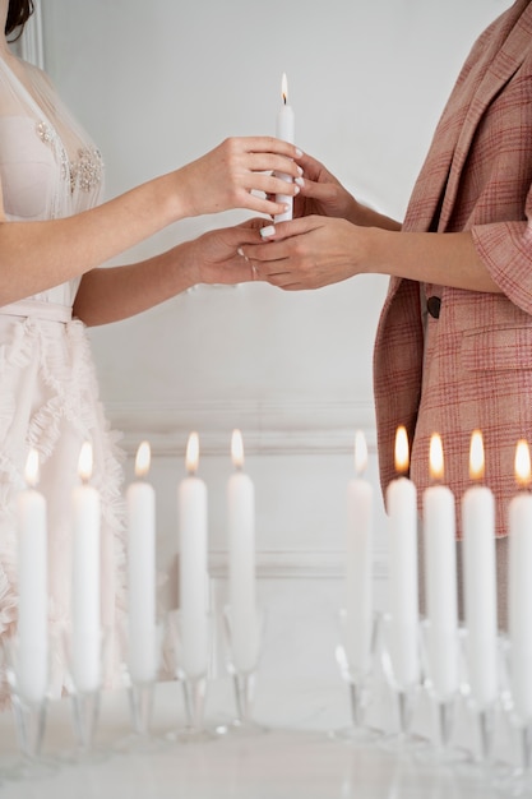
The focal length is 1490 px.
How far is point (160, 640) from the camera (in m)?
1.313
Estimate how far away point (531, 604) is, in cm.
124.9
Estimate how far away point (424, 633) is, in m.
1.289
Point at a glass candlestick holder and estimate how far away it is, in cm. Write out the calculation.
Pixel: (481, 701)
Endpoints: (479, 638), (487, 780)
Size in the image = sqrt((487 - 479)^2 + (780 - 638)^2) = 142 px
True size: about 12.0 cm
Depth = focal length * true size / size in the image = 1490 * 12.0 / 142 = 125.9 cm
